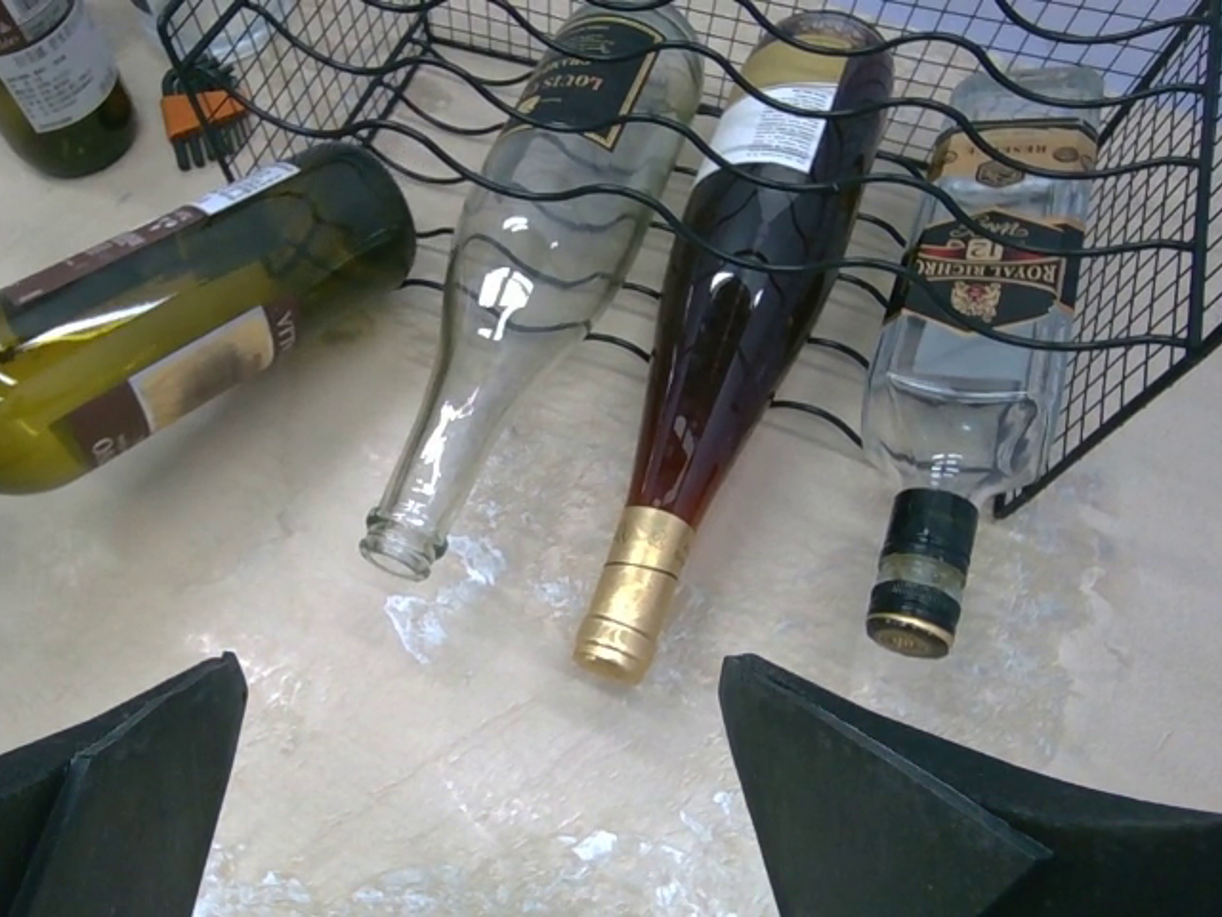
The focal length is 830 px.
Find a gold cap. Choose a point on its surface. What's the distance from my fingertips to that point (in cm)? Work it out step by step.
Where the fingertips would meet: at (480, 673), depth ≈ 14.6 cm
Gold cap: at (617, 640), depth ≈ 30.4 cm
Forward = object depth - fingertip depth = 30.4 - 14.6 = 15.8 cm
Right of the fingertips ≈ 4.8 cm
Down from the fingertips ≈ 2.7 cm
Straight-line distance = sqrt(forward^2 + right^2 + down^2) = sqrt(15.8^2 + 4.8^2 + 2.7^2) = 16.7 cm
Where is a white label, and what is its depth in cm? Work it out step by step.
Location: (60, 75)
Opposite edges: (17, 100), (105, 42)
Apparent size = sqrt((105 - 17)^2 + (100 - 42)^2) = 105 px
True size ≈ 5.5 cm
Distance = focal length * true size / apparent size = 830 * 5.5 / 105 = 43.5 cm
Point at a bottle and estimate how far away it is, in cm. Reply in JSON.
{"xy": [543, 256], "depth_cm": 34.9}
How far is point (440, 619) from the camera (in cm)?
35.5
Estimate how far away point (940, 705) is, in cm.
33.1
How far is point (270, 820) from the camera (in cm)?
32.4
